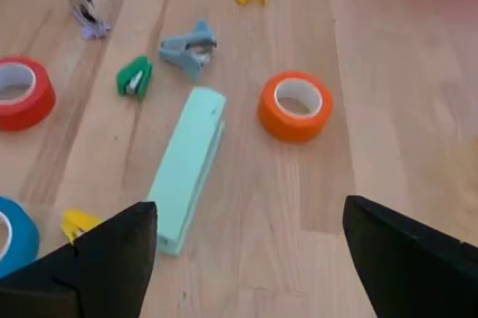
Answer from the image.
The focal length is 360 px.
Right or left: which way to slide the gripper toward the mint stapler at column 190, row 164?
A) right
B) left
B)
Tell me the sideways offset of the grey-blue stapler remover at column 189, row 47 relative to the end effector.
A) left: 3.6 cm
B) right: 3.6 cm
A)
How far ahead of your fingertips is the grey-blue stapler remover at column 189, row 47, counting only the way the gripper faces?
A) 7.9 cm
B) 26.0 cm
C) 14.3 cm
D) 4.4 cm
B)
How big a vertical shift, in the end effector's frame, aims the gripper at the grey-blue stapler remover at column 189, row 47?
A) down: 2.6 cm
B) up: 2.6 cm
B)
